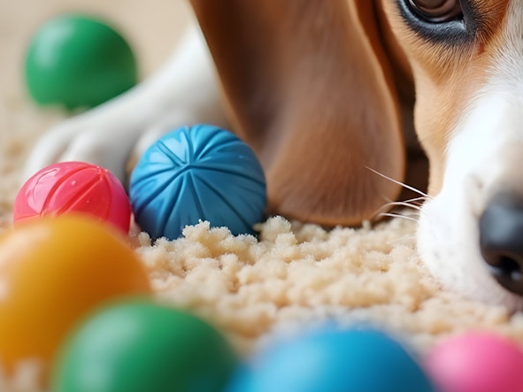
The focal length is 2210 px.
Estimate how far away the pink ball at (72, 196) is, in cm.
65.0
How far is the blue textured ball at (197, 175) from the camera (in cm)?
66.4
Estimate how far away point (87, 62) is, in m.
0.764
